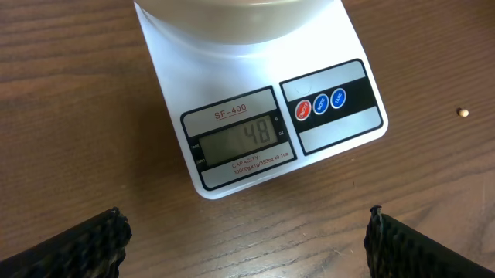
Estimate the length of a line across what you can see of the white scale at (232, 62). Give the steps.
Actual size ~ 14.7 cm
Edge pixels: (167, 104), (359, 40)
Apparent size = sqrt((359 - 167)**2 + (104 - 40)**2) = 202 px
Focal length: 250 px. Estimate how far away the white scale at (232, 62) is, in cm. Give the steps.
Depth = focal length * actual size / apparent size = 250 * 14.7 / 202 = 18.2 cm
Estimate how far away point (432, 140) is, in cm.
20.4
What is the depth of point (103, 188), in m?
0.174
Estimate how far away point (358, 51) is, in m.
0.185
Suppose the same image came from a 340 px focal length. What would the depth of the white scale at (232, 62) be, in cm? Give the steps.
Depth = focal length * actual size / apparent size = 340 * 14.7 / 202 = 24.7 cm
